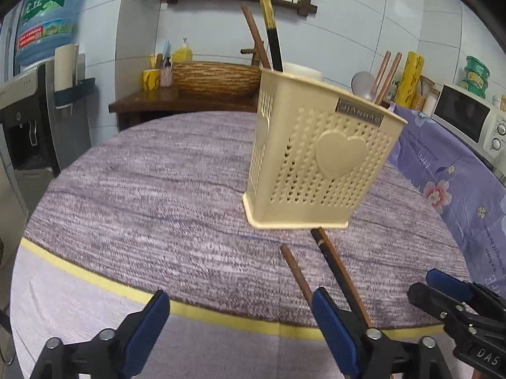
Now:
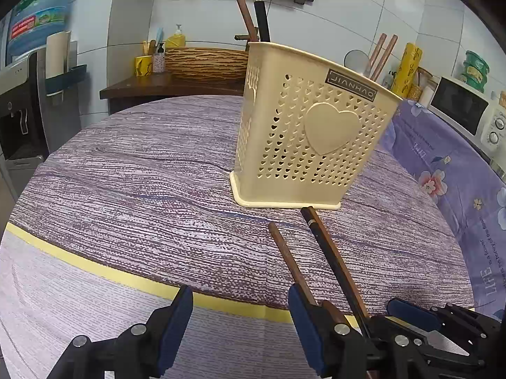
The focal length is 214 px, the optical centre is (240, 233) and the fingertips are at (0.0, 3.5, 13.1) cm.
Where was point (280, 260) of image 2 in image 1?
[292, 280]
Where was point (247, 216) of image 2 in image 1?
[260, 238]
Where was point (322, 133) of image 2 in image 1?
[331, 159]
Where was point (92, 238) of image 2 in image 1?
[111, 258]
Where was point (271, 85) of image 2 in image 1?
[284, 116]
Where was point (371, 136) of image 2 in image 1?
[377, 159]
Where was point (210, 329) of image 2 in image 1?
[228, 344]
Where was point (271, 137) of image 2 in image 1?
[283, 165]
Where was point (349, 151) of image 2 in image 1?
[356, 174]
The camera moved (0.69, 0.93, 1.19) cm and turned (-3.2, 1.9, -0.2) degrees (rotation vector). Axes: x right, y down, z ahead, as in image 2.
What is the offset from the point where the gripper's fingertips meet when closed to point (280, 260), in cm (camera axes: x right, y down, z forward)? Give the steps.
In image 1: (292, 280)
Lens distortion: small
Corrected for the turn = (292, 280) rotated by (3.2, -1.9, 0.2) degrees = (284, 267)
Parallax in y = 267 - 260 = 7 px, too small to triangulate
Depth: about 18.0 cm
Right of the camera = (x - centre x) * depth / focal length = (280 - 240) * 18.0 / 214 = 3.4 cm
Down from the camera = (y - centre y) * depth / focal length = (260 - 233) * 18.0 / 214 = 2.3 cm
Offset = (right, down, depth) - fingertips = (3.4, 2.3, 18.0) - (0.0, 3.5, 13.1) = (3.4, -1.2, 4.9) cm
Is that point where the fingertips would close? no
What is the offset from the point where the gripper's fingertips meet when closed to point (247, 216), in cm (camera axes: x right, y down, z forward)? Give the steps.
In image 1: (260, 238)
Lens distortion: small
Corrected for the turn = (260, 238) rotated by (3.2, -1.9, 0.2) degrees = (253, 226)
Parallax in y = 226 - 216 = 10 px
Pixels from centre = 226 - 233 = -7 px
Depth = (focal length * move down - pixels from centre * move ahead) / parallax = (214 * 0.93 - (-7) * 1.19) / 10 = (199.02 - (-8.33)) / 10 = 207.35 / 10 = 20.7 cm
Right of the camera = (x - centre x) * depth / focal length = (247 - 240) * 20.7 / 214 = 0.7 cm
Down from the camera = (y - centre y) * depth / focal length = (216 - 233) * 20.7 / 214 = -1.6 cm
Offset = (right, down, depth) - fingertips = (0.7, -1.6, 20.7) - (0.0, 3.5, 13.1) = (0.7, -5.1, 7.6) cm
Is that point where the fingertips would close? no
